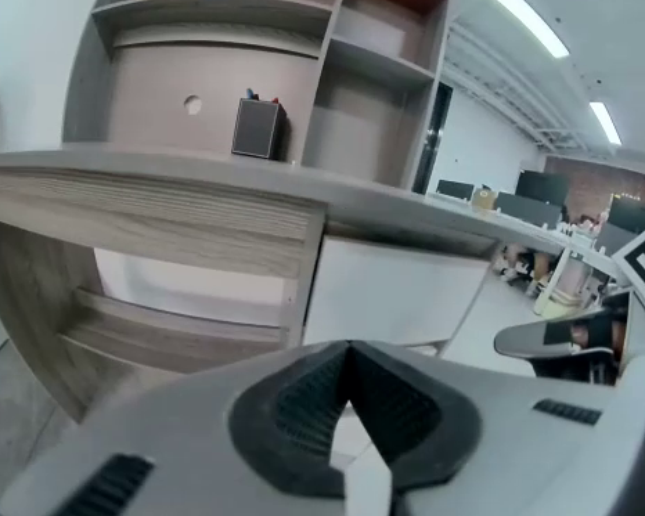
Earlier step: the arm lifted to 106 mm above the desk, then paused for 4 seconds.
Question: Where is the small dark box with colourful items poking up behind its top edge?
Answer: On the grey desktop, below the shelves

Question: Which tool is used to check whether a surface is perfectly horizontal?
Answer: A spirit level

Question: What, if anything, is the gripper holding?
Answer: The gripper does not appear to be holding anything.

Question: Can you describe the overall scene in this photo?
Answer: A wide-angle view shows a grey wood-look desk with open shelving above it, and a dark box standing on the desktop. Parts of the gripper fill the bottom of the view. On the right, an office with monitors, long ceiling lights and a brick-coloured far wall stretches into the background.

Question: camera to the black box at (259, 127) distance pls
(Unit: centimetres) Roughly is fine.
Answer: 38 centimetres

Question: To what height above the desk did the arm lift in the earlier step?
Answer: 106 mm

